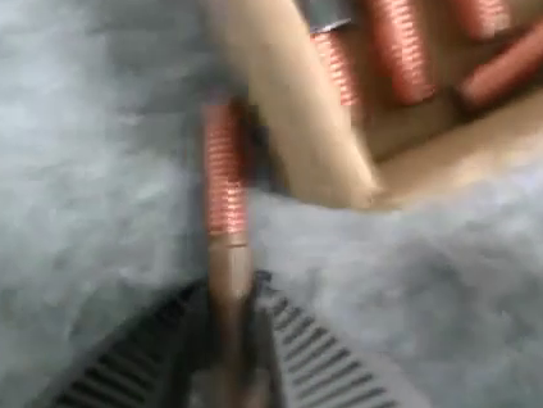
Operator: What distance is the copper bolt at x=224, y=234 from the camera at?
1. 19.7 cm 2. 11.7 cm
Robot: 2
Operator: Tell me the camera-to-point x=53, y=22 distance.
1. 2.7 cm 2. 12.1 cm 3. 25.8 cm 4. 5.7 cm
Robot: 2
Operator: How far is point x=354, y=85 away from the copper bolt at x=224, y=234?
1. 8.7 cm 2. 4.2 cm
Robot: 2
